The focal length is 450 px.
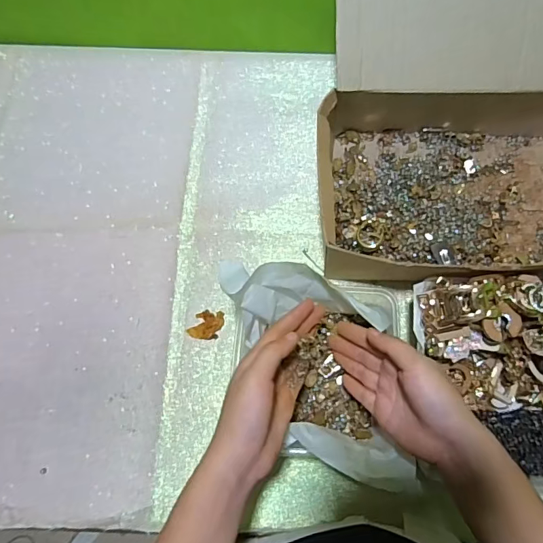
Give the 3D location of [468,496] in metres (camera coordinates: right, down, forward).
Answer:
(0.146, 0.165, 0.316)

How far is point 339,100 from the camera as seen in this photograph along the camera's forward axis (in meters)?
0.490

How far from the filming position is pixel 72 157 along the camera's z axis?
2.009ft

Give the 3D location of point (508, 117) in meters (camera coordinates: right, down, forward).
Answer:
(0.307, -0.200, 0.539)

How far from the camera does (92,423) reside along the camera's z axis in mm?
510

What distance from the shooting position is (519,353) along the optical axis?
1.442 feet

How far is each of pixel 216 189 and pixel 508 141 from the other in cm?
38.6

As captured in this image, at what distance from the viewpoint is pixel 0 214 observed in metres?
0.597

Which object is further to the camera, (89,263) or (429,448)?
(89,263)

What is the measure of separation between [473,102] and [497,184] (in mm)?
106

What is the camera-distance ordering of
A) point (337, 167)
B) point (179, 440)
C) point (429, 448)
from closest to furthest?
point (429, 448)
point (179, 440)
point (337, 167)

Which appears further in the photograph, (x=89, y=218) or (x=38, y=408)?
(x=89, y=218)

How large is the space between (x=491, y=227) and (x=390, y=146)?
6.44 inches

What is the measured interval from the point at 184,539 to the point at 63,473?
246 mm

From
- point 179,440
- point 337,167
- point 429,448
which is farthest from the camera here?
point 337,167

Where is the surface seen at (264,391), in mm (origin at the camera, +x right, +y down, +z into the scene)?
(-3, 87, 328)

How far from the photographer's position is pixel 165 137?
610mm

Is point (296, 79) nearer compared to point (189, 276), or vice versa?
point (189, 276)

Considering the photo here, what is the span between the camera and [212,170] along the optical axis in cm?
58.9

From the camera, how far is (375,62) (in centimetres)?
46.4

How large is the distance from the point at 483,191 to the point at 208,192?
0.348 meters

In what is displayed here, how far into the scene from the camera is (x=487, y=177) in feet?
1.767

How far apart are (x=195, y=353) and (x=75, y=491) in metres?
0.178
